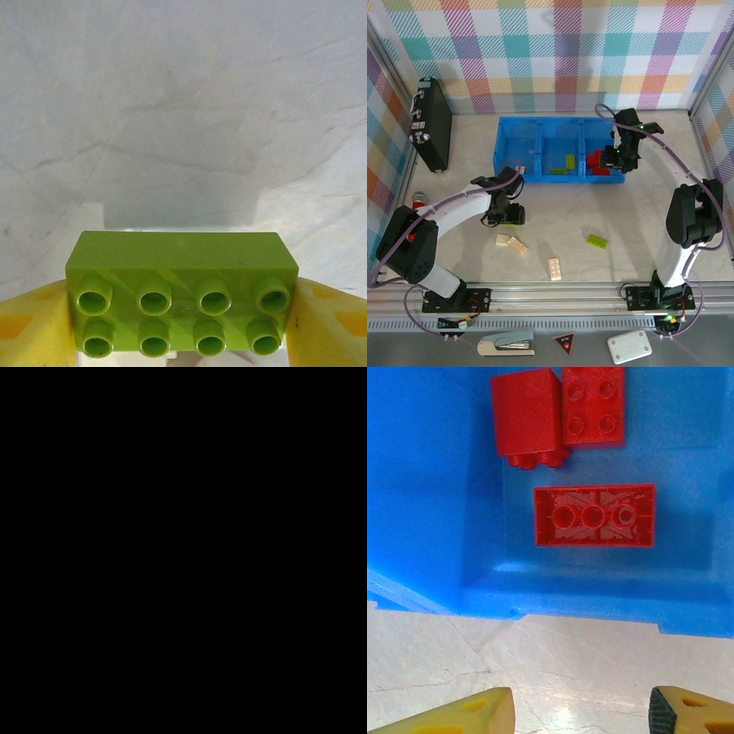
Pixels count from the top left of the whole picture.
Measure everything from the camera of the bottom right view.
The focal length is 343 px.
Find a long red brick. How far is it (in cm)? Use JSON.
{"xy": [594, 517], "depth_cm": 18.2}
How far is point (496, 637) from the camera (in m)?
0.24
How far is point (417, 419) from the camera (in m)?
0.14
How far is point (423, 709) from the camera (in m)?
0.26
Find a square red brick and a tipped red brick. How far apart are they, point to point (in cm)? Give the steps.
Square red brick: at (593, 406), depth ~ 17.3 cm
Tipped red brick: at (527, 415), depth ~ 17.1 cm
Difference in the image plane ~ 3.4 cm
Depth difference = 17.3 - 17.1 = 0.2 cm
Distance = sqrt(difference in the image plane**2 + depth difference**2) = sqrt(3.4**2 + 0.2**2) = 3.4 cm
